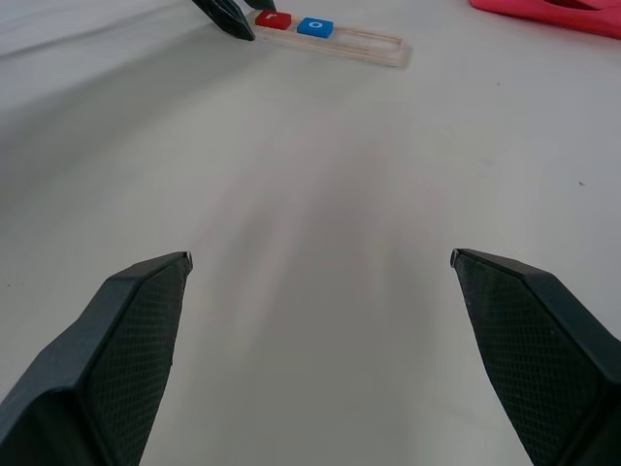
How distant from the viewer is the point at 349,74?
346mm

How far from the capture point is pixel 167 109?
29.1cm

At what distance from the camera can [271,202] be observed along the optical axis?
0.23 metres

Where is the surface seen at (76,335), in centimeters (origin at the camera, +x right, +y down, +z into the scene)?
(-3.7, 1.7, 6.1)

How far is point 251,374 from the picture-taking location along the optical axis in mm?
151

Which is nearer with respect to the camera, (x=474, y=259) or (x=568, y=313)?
(x=568, y=313)

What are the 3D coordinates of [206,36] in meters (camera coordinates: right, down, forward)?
(-0.099, -0.196, 0.379)

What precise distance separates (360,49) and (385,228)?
0.24 meters

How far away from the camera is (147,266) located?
0.277 ft

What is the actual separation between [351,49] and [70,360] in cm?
38.2

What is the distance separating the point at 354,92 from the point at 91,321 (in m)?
0.30

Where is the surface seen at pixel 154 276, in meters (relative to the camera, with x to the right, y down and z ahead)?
(-0.031, 0.009, 0.079)

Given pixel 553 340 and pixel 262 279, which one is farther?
pixel 262 279

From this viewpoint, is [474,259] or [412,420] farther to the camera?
[412,420]

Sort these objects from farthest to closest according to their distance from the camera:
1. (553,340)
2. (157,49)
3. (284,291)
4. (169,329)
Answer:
(157,49) > (284,291) > (169,329) > (553,340)

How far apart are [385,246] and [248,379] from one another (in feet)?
0.32

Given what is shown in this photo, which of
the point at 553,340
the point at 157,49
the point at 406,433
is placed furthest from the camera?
the point at 157,49

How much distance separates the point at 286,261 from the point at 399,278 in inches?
2.22

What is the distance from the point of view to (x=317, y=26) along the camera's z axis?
0.38m

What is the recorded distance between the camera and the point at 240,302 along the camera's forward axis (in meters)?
0.18

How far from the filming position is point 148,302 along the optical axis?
0.246ft

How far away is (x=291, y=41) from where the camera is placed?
1.241 ft
